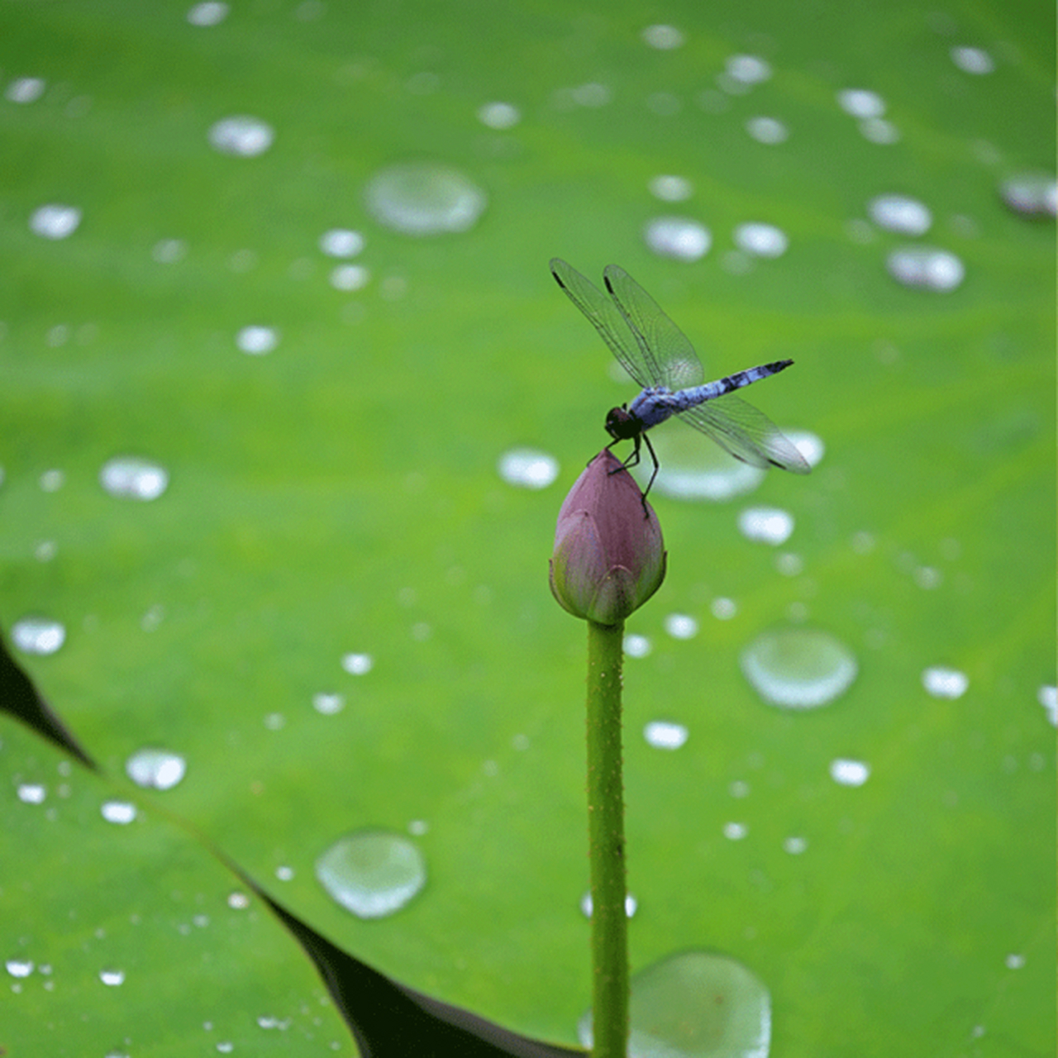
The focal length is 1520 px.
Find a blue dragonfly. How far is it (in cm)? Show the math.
Position in the image: (673, 376)
Edge pixels: (550, 264), (807, 473)
Apparent size = √((807 − 550)² + (473 − 264)²) = 331 px
Physical size ≈ 5.1 cm
Distance from the camera = focal length × physical size / apparent size = 1520 × 5.1 / 331 = 23.4 cm
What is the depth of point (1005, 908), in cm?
25.5
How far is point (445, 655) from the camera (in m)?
0.278
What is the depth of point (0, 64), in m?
0.341
